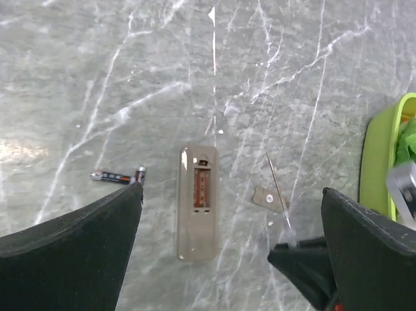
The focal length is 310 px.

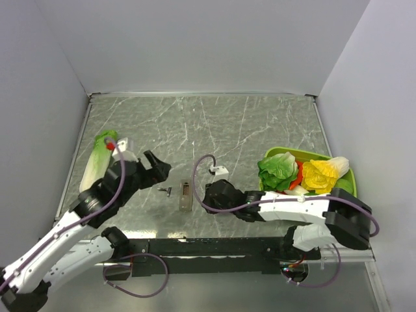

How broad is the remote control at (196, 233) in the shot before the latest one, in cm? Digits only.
4.6
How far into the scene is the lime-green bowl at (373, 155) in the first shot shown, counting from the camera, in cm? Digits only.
51.3
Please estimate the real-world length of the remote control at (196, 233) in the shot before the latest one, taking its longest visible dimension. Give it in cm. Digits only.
13.2
